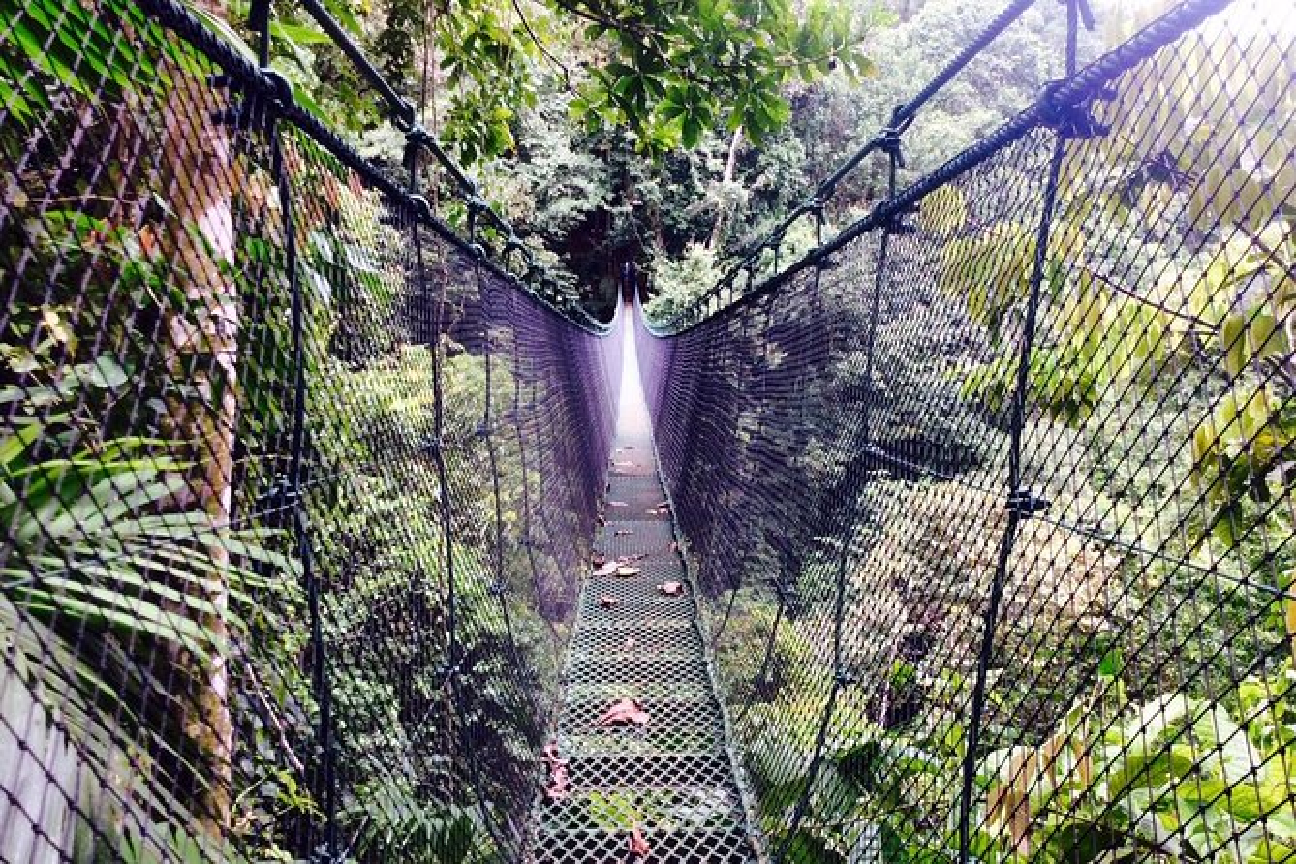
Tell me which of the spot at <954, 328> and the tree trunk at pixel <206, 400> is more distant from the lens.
spot at <954, 328>
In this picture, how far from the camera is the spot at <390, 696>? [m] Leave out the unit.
3.88
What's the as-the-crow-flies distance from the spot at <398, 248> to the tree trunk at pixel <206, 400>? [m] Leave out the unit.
1.52
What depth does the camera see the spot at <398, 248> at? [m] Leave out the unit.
4.51
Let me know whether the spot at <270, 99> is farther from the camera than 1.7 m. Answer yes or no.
yes
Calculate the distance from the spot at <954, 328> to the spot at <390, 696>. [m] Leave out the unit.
2.83
